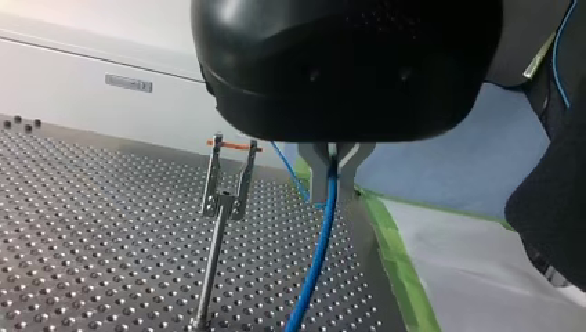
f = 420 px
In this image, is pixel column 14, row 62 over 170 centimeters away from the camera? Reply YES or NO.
NO
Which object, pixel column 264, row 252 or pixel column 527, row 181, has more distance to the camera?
Probably pixel column 527, row 181.
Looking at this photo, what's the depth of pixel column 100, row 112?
Close to 111 centimeters.
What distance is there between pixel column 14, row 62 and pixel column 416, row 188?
That's roughly 103 centimeters.
